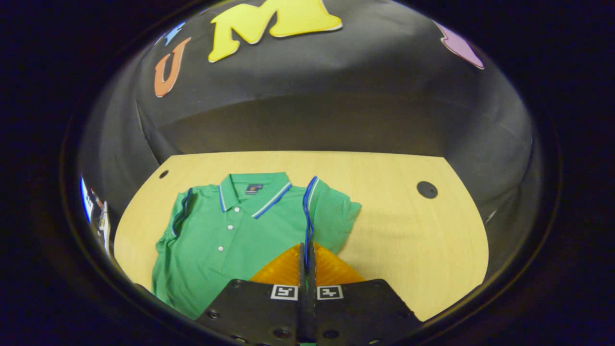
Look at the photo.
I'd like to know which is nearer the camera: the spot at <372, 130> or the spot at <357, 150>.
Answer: The spot at <372, 130>
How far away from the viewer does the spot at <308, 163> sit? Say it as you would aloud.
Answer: Thirty-seven centimetres
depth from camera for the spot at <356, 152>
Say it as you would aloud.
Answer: Thirty-eight centimetres
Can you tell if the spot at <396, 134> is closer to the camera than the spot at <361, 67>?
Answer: No
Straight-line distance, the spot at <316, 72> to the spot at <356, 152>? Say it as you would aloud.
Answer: Twenty-four centimetres
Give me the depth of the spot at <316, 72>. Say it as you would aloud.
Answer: Twenty-three centimetres
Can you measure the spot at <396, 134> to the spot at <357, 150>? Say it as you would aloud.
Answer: Eleven centimetres
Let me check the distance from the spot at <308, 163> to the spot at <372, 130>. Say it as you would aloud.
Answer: Eighteen centimetres
